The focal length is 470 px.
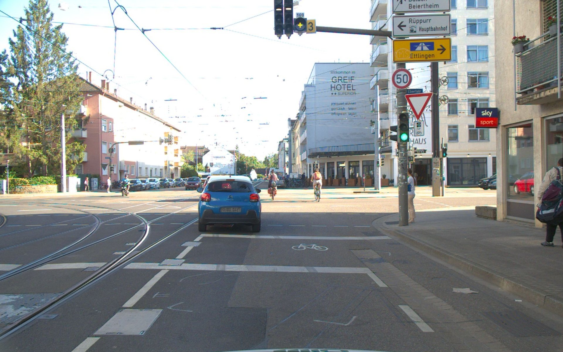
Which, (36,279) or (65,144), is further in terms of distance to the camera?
(65,144)

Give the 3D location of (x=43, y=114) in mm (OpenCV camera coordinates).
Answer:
(-25967, -6022, 50733)

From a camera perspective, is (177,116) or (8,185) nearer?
(177,116)

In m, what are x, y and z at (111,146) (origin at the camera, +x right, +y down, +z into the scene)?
(-23.94, -3.46, 65.07)

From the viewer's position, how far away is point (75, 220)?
56.7 feet

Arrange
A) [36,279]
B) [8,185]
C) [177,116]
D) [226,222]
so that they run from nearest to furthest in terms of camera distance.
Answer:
1. [36,279]
2. [226,222]
3. [177,116]
4. [8,185]

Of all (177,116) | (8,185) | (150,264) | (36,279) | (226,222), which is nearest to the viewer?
(36,279)

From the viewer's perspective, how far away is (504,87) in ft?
44.1

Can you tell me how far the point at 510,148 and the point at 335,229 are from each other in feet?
18.0

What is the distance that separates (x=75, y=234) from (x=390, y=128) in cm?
4693

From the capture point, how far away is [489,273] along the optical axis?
23.4ft

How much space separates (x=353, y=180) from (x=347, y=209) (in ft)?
119

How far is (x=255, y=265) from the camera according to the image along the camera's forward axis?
27.8 feet

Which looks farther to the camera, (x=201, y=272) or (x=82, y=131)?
(x=82, y=131)

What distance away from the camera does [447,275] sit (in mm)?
7475

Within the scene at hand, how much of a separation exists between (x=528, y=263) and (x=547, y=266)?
0.33m

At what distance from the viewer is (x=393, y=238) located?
11.9m

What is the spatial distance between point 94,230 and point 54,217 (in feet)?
19.5

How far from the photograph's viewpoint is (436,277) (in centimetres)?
737

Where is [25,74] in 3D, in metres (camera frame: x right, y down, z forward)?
(-28.77, -10.36, 52.23)

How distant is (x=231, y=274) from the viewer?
296 inches

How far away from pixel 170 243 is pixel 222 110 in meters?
21.9

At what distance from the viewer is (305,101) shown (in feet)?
213
